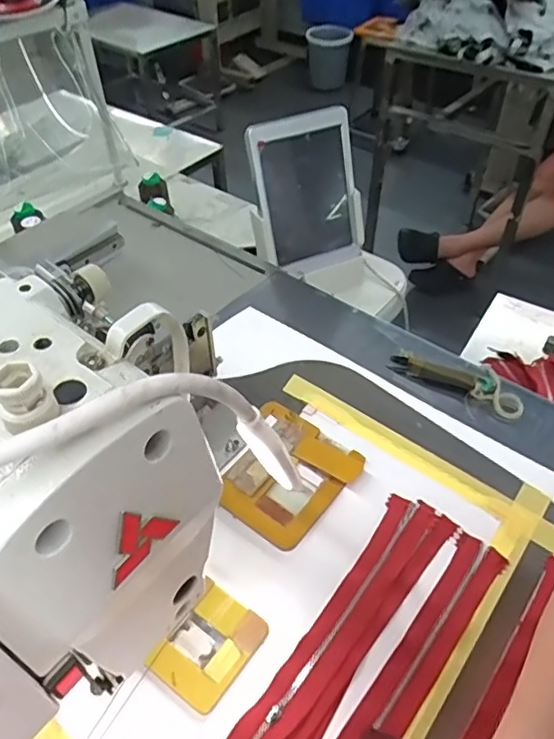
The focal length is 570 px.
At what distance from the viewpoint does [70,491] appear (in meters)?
0.203

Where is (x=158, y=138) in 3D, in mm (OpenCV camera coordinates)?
(-420, -821, 2038)

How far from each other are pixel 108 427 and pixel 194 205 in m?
0.911

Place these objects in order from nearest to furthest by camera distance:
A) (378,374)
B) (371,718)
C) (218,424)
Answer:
(371,718) → (218,424) → (378,374)

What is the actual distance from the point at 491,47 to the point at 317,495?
169.2 centimetres

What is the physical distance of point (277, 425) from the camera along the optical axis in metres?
0.533

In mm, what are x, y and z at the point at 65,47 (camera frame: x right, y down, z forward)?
(-348, -532, 947)

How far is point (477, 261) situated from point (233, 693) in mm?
1980

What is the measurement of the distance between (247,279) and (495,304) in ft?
2.038

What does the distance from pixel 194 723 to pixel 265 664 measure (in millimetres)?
57

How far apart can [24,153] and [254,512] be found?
2.593 feet

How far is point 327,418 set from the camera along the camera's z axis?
546mm

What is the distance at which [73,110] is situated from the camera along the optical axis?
103.0 cm

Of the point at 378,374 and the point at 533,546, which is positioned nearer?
the point at 533,546

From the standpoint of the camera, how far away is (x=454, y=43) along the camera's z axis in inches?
68.35

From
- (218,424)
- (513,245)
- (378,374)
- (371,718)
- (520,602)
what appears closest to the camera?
(371,718)

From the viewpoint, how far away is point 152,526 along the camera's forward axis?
241mm

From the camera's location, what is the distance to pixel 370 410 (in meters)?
0.554

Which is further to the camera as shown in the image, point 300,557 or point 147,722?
point 300,557

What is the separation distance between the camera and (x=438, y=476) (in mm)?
501

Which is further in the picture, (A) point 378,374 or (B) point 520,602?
(A) point 378,374

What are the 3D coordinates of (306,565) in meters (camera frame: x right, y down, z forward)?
(0.023, 0.151, 0.442)

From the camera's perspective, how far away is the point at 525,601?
1.409ft
